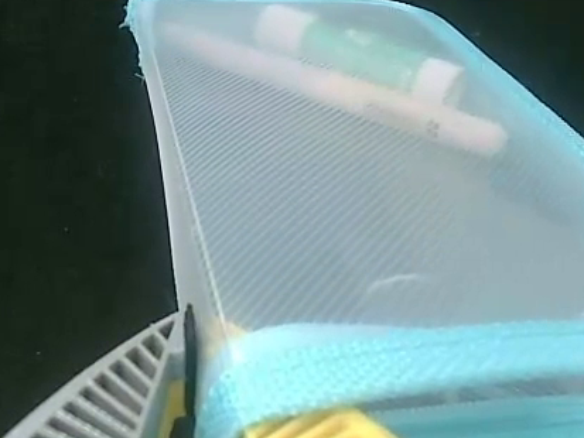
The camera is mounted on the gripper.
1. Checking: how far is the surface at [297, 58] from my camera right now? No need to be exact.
26 cm
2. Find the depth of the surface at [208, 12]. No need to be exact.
26 cm
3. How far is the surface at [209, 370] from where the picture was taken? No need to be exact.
12 cm
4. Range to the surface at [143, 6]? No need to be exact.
27 cm
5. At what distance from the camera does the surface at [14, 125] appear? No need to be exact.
25 cm
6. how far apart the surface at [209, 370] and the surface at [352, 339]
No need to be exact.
3 cm
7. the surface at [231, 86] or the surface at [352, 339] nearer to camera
The surface at [352, 339]
